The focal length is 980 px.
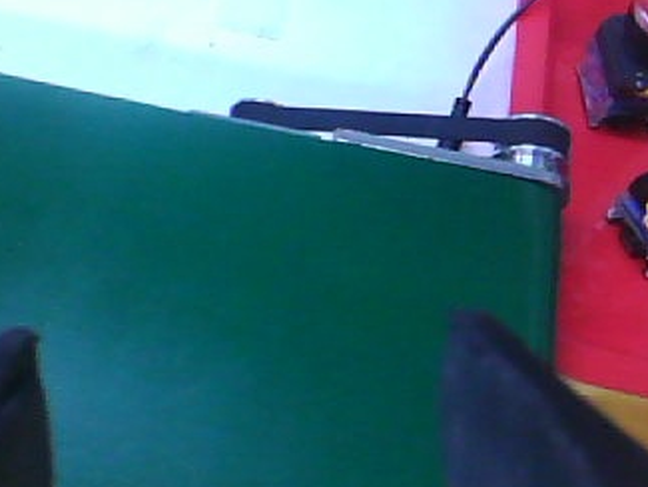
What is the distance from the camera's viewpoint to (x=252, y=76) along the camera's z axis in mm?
417

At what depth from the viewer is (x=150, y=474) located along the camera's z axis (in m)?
0.277

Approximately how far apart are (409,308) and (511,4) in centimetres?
20.0

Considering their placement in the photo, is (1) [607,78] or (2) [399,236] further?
(1) [607,78]

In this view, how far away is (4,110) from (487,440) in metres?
0.260

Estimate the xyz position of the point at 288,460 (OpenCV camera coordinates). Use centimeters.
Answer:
(-1.0, 6.0, 28.4)

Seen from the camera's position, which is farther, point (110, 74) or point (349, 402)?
point (110, 74)

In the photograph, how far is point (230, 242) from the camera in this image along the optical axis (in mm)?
308

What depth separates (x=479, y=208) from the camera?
0.323m

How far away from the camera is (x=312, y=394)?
11.50 inches

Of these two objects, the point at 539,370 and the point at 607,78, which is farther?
the point at 607,78

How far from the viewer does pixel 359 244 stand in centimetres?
31.3

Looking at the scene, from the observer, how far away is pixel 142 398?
28.5 cm

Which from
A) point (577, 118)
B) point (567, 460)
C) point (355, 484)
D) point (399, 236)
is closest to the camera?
point (567, 460)

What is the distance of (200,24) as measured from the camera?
426 mm

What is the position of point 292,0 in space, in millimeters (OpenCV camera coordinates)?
(-14, -109, 437)

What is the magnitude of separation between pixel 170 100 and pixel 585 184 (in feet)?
0.568

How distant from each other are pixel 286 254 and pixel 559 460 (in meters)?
0.226

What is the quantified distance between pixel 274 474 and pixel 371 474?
2.7cm

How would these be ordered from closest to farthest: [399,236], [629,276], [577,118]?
[399,236] < [629,276] < [577,118]

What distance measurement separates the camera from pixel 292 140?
0.324 m

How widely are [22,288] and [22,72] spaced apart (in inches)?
5.71

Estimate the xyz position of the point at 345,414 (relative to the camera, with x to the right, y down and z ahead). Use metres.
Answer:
(0.006, 0.048, 0.291)
